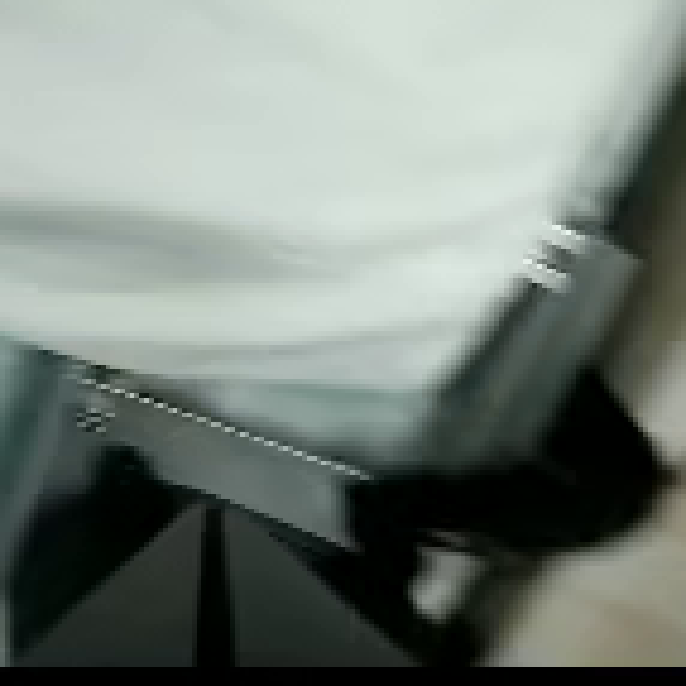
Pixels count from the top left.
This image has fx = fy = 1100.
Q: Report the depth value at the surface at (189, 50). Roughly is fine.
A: About 342 millimetres from the camera.
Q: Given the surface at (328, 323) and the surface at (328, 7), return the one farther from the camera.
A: It's the surface at (328, 323).
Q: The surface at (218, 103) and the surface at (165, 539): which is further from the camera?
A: The surface at (218, 103) sits farther back.
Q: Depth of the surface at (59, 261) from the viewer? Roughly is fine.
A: 363 millimetres, roughly.
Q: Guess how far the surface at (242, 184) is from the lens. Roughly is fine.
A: Around 368 millimetres.
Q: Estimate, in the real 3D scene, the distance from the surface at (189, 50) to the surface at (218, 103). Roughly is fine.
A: About 20 millimetres.
